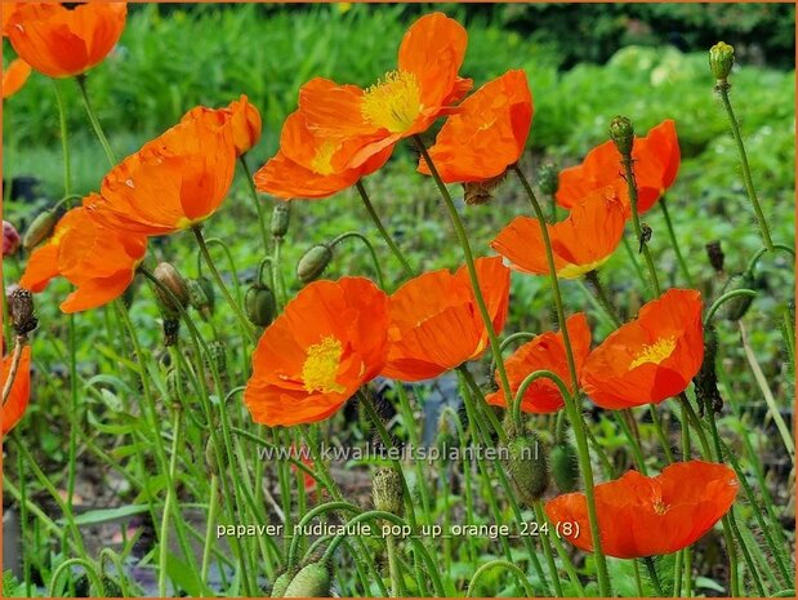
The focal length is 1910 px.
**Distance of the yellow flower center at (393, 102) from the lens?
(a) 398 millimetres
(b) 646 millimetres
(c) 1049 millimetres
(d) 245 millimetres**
(b)

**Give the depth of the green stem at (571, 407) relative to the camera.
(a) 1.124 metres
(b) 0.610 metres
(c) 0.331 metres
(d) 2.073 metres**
(b)

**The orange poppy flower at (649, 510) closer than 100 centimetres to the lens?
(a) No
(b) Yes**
(b)

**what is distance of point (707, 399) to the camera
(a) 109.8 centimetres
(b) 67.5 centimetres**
(b)

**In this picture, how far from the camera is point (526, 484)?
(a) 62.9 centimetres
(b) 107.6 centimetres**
(a)

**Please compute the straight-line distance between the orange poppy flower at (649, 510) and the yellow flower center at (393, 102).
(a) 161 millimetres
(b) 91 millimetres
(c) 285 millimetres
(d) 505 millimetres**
(a)

